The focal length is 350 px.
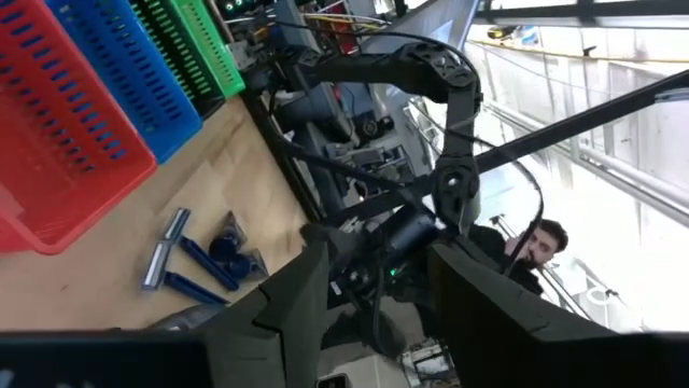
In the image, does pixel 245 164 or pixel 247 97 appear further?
pixel 247 97

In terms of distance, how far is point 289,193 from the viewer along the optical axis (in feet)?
3.170

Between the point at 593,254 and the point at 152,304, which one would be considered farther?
the point at 593,254

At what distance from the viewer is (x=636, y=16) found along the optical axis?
257.1 centimetres

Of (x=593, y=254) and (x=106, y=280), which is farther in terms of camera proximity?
(x=593, y=254)

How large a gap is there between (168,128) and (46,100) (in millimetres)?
122

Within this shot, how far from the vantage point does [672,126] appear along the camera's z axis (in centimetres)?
297.8

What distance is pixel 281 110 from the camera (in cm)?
135.6

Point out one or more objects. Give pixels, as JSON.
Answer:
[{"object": "person", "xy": [533, 253]}]

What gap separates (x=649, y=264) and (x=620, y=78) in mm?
1869

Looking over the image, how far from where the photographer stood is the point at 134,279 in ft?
0.882

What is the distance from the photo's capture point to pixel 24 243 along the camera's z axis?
0.158m

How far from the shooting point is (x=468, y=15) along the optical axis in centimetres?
145.5

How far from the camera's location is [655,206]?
127.47 inches

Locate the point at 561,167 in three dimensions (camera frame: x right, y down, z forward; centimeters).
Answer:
(263.8, -36.8, 426.3)

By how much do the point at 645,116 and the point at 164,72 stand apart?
416.2 centimetres

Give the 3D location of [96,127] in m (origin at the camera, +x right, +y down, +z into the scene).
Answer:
(-0.183, -0.051, 0.251)

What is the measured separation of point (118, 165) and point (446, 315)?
265 millimetres
